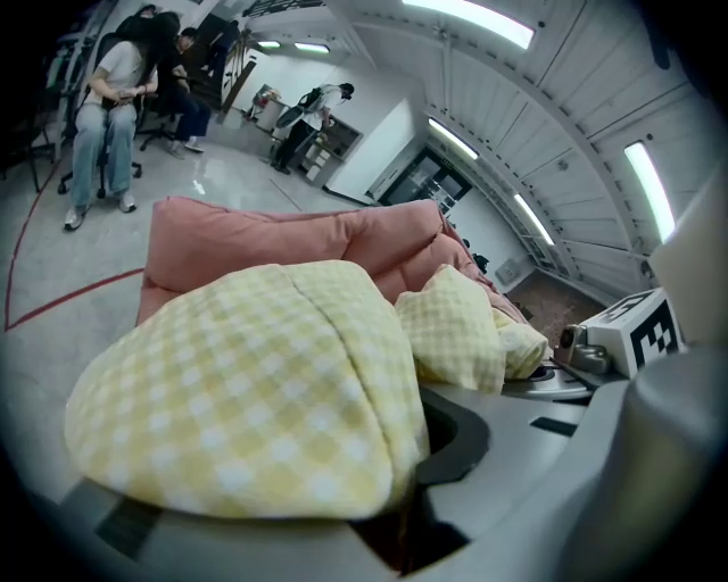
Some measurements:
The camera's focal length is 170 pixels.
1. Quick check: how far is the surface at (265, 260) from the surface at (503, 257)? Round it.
Around 5.2 m, point to point.
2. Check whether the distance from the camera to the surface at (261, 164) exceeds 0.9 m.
Yes.
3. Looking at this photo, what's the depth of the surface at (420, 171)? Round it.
3.9 m from the camera.
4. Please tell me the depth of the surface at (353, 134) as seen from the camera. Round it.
2.4 m, roughly.
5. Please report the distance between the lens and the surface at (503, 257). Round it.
Roughly 3.8 m from the viewpoint.
